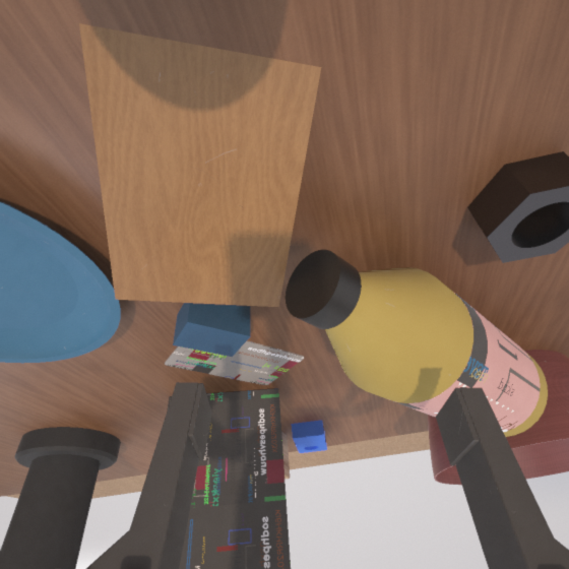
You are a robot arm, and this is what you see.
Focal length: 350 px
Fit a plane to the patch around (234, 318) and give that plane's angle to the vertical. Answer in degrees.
0°

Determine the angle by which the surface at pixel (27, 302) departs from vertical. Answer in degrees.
90°

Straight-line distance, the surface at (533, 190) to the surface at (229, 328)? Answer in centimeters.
14.6 centimetres

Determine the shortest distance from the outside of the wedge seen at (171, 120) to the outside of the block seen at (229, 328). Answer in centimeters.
2.5 centimetres

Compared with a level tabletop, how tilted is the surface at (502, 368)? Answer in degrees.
57°

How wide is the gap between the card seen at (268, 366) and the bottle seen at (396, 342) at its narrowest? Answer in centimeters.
5.9 centimetres

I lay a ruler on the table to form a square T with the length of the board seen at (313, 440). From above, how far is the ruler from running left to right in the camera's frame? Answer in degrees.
5°

